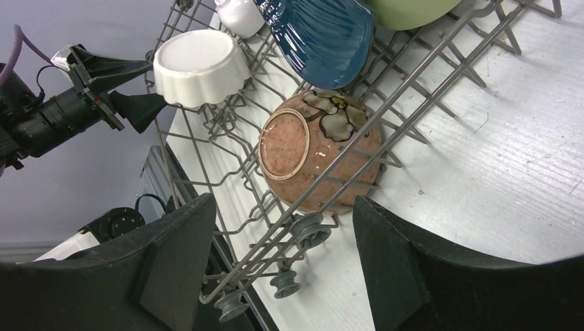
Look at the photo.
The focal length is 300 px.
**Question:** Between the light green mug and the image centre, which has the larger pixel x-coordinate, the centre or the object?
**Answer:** the object

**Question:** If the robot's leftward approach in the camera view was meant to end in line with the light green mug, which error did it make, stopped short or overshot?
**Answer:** overshot

